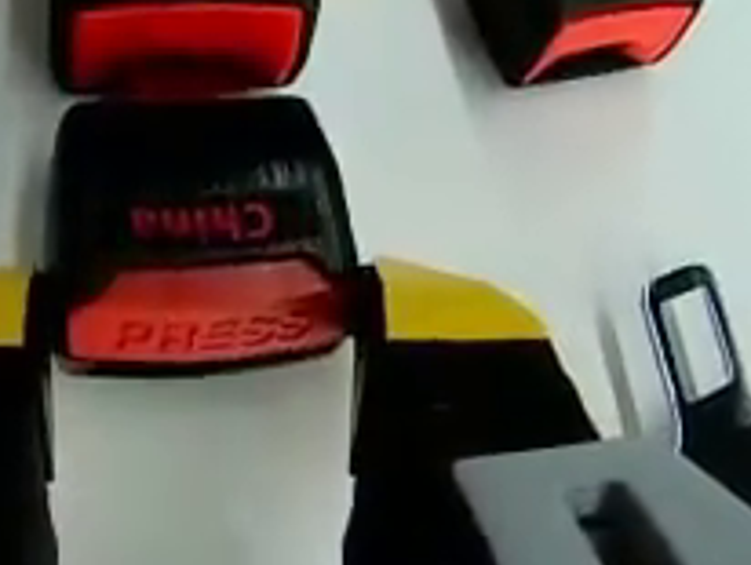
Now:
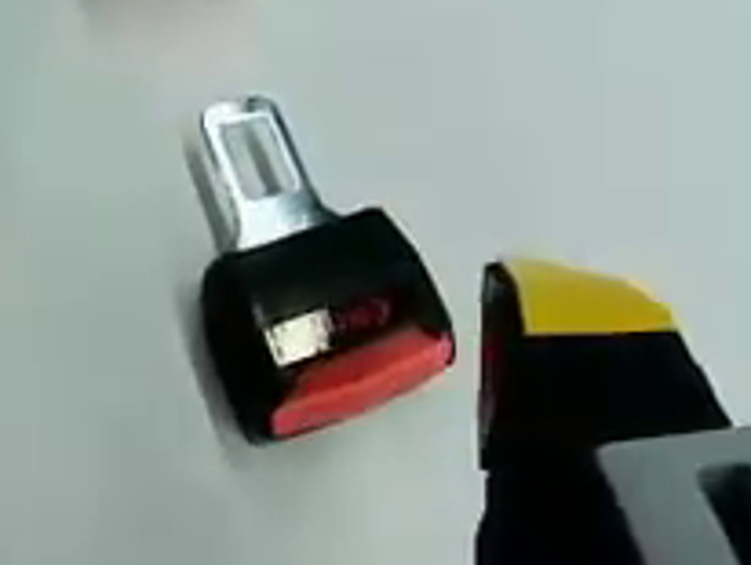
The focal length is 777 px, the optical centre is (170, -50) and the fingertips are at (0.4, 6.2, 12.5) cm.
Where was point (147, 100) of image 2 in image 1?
[559, 250]
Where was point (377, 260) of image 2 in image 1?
out of view
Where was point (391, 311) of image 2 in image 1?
out of view
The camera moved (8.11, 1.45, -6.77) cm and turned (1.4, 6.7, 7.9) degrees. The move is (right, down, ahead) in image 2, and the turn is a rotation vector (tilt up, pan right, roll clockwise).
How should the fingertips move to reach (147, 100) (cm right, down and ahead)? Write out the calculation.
Same point in image 1: (559, 250)
Lens distortion: too large to triangulate
Estimated depth ≈ 21.9 cm
Right of the camera = (x - centre x) * depth / focal length = (147 - 170) * 21.9 / 777 = -0.6 cm
Down from the camera = (y - centre y) * depth / focal length = (100 - (-50)) * 21.9 / 777 = 4.2 cm
Offset = (right, down, depth) - fingertips = (-0.6, 4.2, 21.9) - (0.4, 6.2, 12.5) = (-1.0, -2.0, 9.4) cm
Would the fingertips close on that exact spot? no
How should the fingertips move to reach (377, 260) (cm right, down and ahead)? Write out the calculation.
Same point in image 1: out of view, so can't triangulate
Estimated depth ≈ 16.0 cm
Right of the camera ≈ 4.6 cm
Down from the camera ≈ 6.9 cm
Offset = (right, down, depth) - fingertips = (4.6, 6.9, 16.0) - (0.4, 6.2, 12.5) = (4.2, 0.7, 3.5) cm
Would the fingertips close on that exact spot? no
